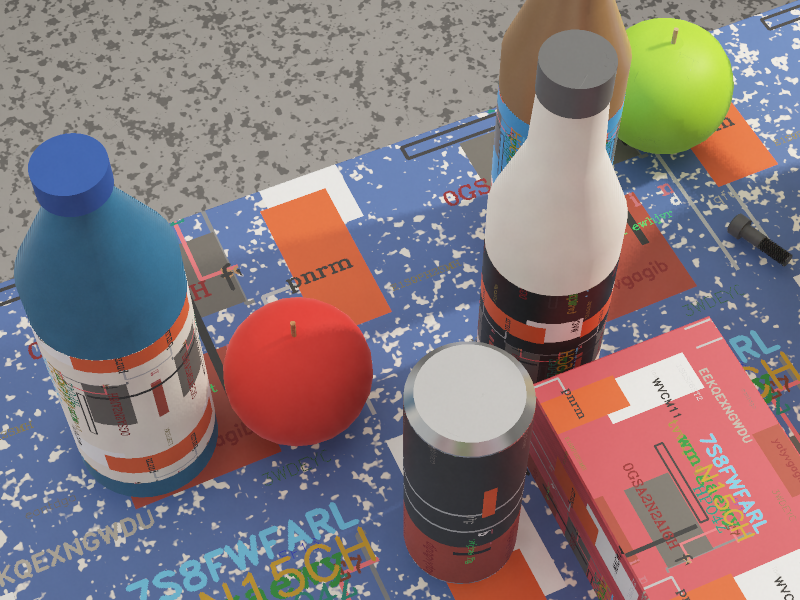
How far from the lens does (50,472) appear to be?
730 mm

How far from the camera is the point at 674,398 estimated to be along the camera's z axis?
0.677 metres

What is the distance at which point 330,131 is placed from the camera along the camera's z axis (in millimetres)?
1667

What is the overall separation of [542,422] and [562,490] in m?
0.034

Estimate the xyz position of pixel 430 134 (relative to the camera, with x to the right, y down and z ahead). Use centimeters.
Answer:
(1.7, -9.3, 84.6)

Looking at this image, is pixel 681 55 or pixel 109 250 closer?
pixel 109 250

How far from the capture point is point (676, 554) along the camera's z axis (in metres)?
0.636

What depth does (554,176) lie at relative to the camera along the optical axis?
0.603 meters

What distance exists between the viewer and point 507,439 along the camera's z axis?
59.0 centimetres

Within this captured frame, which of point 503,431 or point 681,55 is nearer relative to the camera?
point 503,431

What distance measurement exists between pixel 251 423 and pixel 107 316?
0.130m

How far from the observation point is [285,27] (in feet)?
5.753

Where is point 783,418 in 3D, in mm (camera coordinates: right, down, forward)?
(189, 58, 745)

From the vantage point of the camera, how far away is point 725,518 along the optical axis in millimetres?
645

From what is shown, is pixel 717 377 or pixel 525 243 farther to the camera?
pixel 717 377

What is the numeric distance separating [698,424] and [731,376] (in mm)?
30

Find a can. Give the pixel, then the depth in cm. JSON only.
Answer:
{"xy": [465, 459], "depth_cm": 59.0}

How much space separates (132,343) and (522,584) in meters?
0.218
